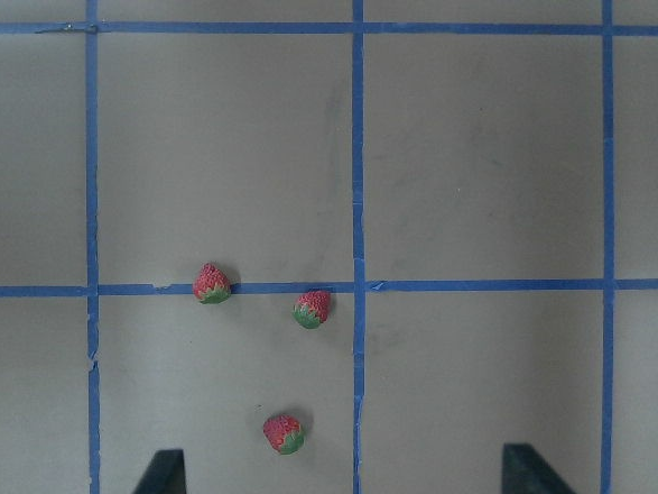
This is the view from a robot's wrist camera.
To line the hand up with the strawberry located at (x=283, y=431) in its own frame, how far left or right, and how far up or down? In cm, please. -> Move 3.1 centimetres left and 11.3 centimetres down.
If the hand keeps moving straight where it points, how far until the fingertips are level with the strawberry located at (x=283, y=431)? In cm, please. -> 28.6 centimetres ahead.
